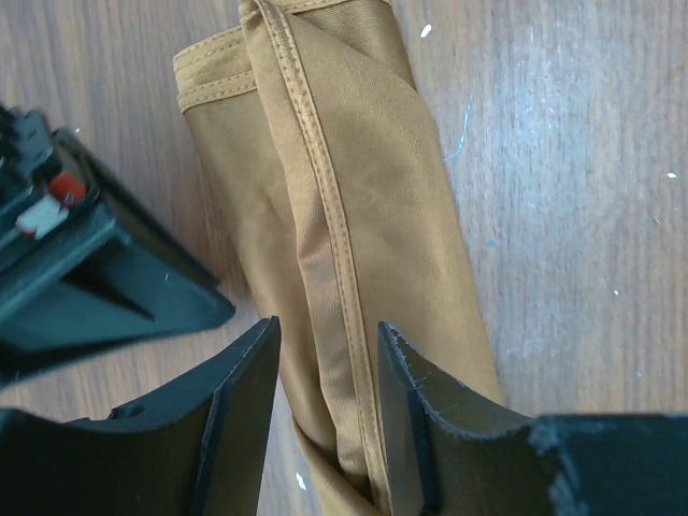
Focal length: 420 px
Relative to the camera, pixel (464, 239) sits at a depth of 18 centimeters.
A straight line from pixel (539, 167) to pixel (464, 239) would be 4 centimeters long.
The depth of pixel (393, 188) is 16 centimeters.
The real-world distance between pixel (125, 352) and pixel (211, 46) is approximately 16 centimeters.
